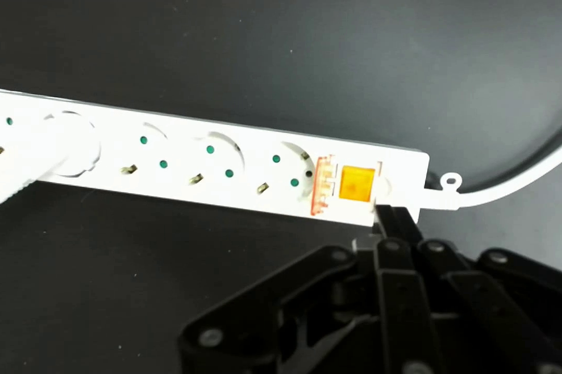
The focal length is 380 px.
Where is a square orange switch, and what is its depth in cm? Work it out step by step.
Position in the image: (357, 183)
Opposite edges: (354, 200), (358, 167)
Size in the image = √((358 - 354)² + (200 - 167)²) = 33 px
Physical size ≈ 2.1 cm
Distance from the camera = focal length · physical size / size in the image = 380 · 2.1 / 33 = 24.2 cm
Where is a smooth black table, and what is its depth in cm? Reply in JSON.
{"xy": [93, 280], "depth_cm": 28.2}
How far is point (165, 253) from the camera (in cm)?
27.8
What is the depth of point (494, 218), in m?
0.273
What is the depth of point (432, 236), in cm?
27.6
